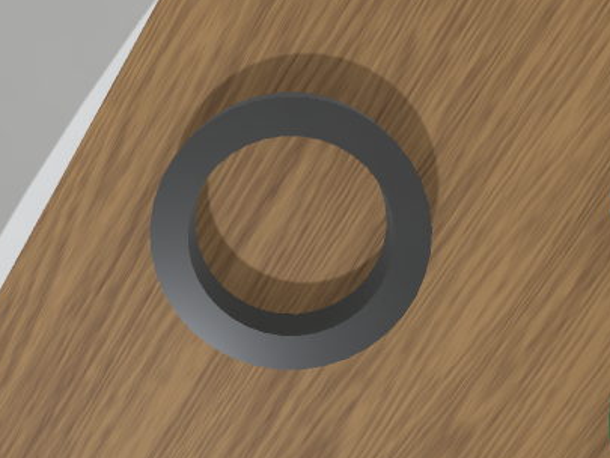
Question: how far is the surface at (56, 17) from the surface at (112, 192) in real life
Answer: Close to 6.8 centimetres.

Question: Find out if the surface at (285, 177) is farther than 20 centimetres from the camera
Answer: Yes

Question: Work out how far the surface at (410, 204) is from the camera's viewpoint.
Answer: It's about 28.3 centimetres away.

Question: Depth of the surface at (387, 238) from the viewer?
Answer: Around 30.3 centimetres.

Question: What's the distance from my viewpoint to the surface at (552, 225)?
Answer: Roughly 31.1 centimetres.

